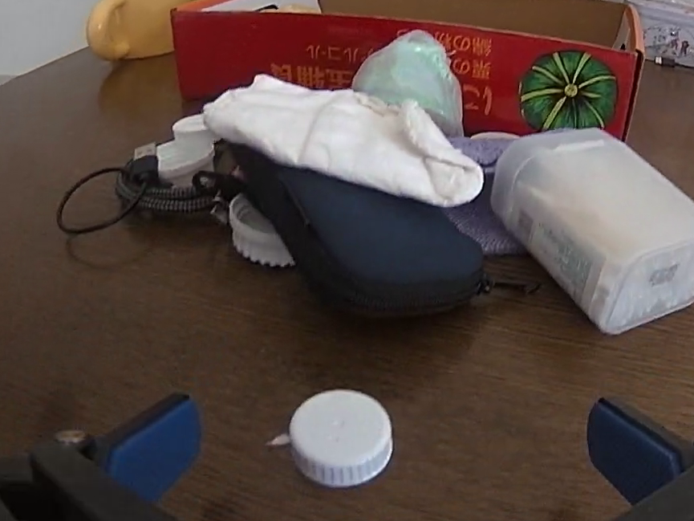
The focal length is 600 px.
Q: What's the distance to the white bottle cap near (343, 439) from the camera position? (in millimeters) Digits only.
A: 162
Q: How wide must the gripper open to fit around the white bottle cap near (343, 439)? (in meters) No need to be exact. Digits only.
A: 0.03
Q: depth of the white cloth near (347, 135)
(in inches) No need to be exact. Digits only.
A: 9
